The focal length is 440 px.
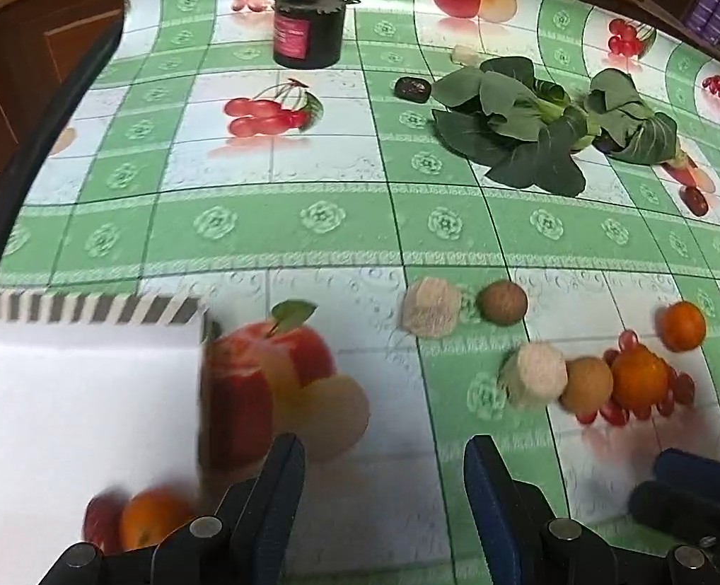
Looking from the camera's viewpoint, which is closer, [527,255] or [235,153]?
[527,255]

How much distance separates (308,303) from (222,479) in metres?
0.09

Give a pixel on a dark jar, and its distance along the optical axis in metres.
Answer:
(307, 25), 0.288 metres

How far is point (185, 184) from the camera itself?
0.793 feet

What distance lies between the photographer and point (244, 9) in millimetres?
358

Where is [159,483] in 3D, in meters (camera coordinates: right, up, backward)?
(-0.082, -0.074, -0.149)

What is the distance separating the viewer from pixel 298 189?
0.25 meters

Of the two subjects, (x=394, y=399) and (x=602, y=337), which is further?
(x=602, y=337)

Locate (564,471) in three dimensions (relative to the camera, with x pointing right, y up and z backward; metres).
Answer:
(0.094, -0.081, -0.173)

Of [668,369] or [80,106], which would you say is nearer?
[668,369]

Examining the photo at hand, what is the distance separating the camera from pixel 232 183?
244 mm

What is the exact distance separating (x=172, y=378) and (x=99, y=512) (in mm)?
67

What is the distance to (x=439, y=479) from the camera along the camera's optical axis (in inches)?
6.60

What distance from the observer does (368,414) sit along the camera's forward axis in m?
0.18

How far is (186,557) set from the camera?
0.06m

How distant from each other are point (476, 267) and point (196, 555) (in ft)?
0.65

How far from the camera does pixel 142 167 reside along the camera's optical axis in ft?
0.81

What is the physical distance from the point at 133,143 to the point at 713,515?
0.37m
